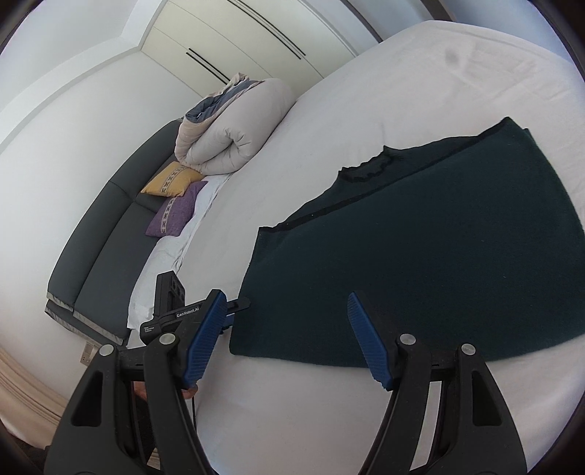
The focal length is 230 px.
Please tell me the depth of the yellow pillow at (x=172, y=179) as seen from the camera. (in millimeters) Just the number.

1369

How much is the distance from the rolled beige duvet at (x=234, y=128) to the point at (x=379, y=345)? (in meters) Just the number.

1.141

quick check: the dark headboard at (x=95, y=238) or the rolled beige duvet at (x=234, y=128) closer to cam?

rolled beige duvet

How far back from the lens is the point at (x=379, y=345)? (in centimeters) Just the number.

7.4

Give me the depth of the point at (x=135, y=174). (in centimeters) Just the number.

147.3

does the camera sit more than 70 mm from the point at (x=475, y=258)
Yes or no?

Yes

